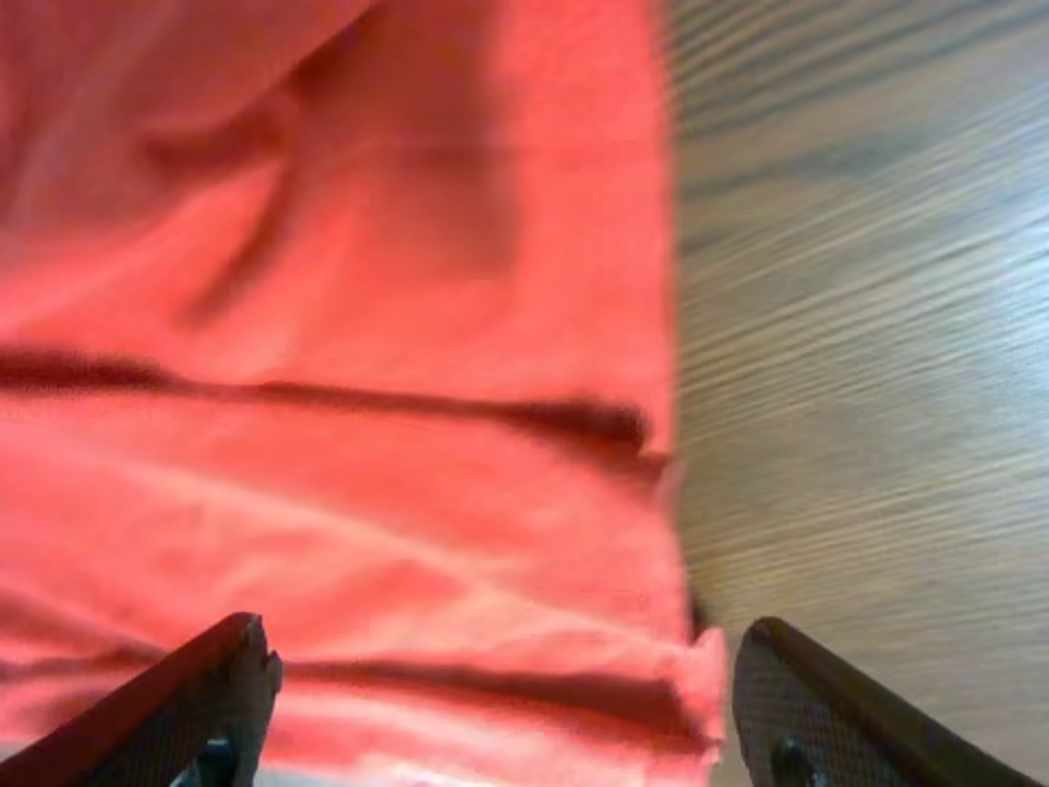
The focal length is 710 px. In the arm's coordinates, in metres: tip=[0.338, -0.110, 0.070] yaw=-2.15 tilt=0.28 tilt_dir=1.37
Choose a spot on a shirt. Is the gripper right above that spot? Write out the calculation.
Shirt: at (248, 329)
Spot straight below the gripper: (597, 373)
Gap right in the image: about -0.090 m
Gap up in the image: about -0.001 m
Image right, in the arm's axes = (cos(yaw), sin(yaw)) = (cos(-2.15), sin(-2.15)) = (-0.547, -0.837)
Image up, in the arm's axes = (-sin(yaw), cos(yaw)) = (0.837, -0.547)
Move = gap right * image right + gap up * image up = -0.090 * (-0.547, -0.837) + (-0.001) * (0.837, -0.547) = (0.048, 0.076) m
Goal = tip + move = (0.338, -0.110) + (0.048, 0.076) = (0.386, -0.034) m
Length of the move = sqrt(0.048^2 + 0.076^2) = 0.090 m
Lined up (within 0.02 m)? 0.090 >= 0.02, so no
